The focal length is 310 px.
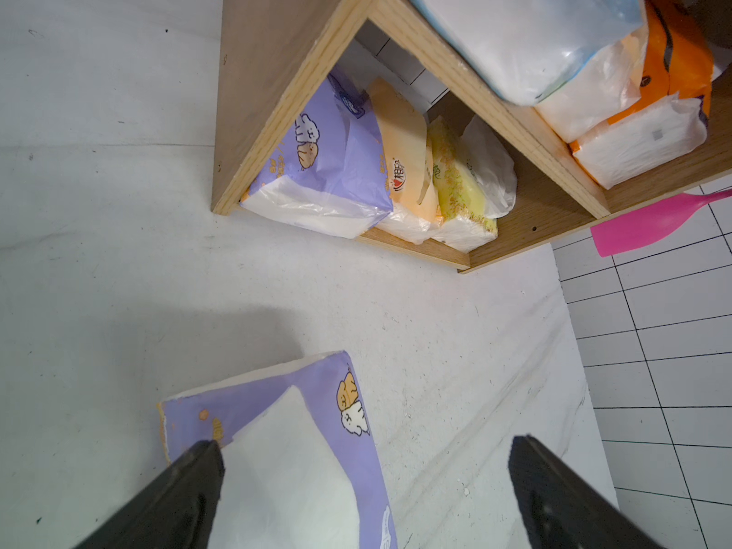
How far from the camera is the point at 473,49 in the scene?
131 mm

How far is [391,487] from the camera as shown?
0.840ft

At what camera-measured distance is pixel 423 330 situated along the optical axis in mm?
341

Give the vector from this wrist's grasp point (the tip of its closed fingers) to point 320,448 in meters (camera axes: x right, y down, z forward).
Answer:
(-0.018, 0.026, 0.049)

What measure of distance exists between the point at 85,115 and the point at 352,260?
21.1 centimetres

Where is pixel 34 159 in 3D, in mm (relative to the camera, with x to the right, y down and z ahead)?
(-179, -58, 159)

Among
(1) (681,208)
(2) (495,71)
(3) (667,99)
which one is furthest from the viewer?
(1) (681,208)

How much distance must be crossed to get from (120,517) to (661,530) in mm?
902

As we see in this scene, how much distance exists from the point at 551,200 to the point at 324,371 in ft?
1.024

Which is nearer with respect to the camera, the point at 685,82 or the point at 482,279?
the point at 685,82

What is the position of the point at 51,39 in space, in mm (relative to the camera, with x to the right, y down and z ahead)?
(-190, -133, 180)

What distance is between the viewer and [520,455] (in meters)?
0.088

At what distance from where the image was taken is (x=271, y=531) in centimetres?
12.3

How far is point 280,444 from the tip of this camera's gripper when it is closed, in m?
0.055

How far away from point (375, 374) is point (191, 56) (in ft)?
0.956

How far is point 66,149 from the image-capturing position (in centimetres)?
17.0

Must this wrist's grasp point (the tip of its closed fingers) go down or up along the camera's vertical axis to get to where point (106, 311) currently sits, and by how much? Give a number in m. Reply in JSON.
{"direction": "up", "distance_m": 0.032}

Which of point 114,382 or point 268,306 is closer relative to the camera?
point 114,382

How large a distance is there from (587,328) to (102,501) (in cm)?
87.8

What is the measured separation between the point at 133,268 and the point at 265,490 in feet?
0.454

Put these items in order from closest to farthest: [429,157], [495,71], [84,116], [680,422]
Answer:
[495,71] < [84,116] < [429,157] < [680,422]

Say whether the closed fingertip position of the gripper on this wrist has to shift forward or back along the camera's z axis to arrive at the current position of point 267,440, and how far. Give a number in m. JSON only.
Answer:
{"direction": "forward", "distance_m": 0.036}

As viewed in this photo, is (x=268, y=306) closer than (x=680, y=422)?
Yes

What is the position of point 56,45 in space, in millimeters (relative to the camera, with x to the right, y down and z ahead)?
(-188, -130, 181)

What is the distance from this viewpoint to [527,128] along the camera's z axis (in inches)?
7.34

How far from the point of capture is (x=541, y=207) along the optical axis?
35.3 cm

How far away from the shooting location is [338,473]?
0.145 meters
